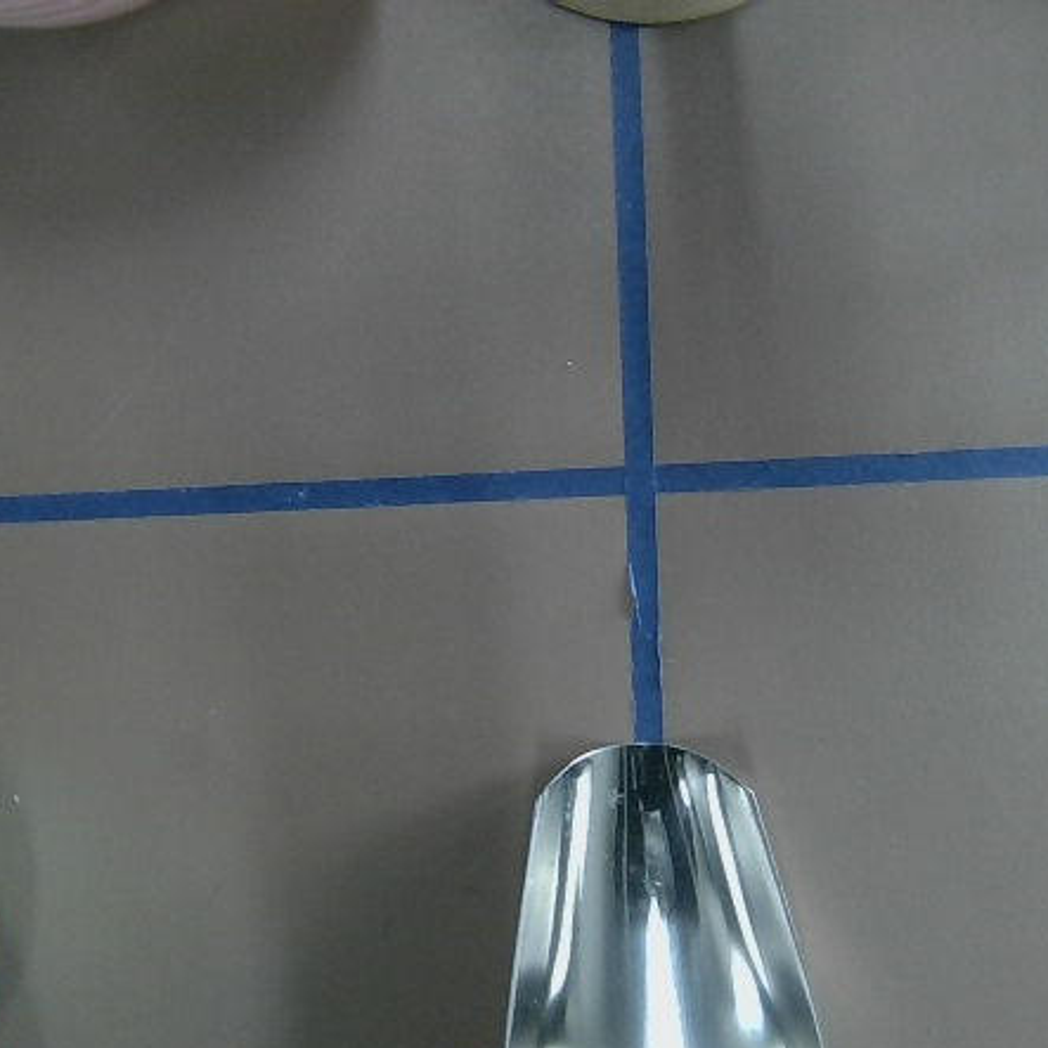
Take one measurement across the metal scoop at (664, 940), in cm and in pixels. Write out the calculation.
Actual size ~ 9.0 cm
Opposite edges: (519, 940), (793, 940)
Size in pixels = 793 - 519 = 274 px
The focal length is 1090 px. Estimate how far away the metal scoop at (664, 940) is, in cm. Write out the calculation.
Distance = focal length * actual size / size in pixels = 1090 * 9.0 / 274 = 35.8 cm
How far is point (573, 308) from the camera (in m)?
0.392
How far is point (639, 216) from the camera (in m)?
0.391
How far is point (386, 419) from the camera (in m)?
0.397
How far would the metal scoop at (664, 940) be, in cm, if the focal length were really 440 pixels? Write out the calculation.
Distance = focal length * actual size / size in pixels = 440 * 9.0 / 274 = 14.5 cm
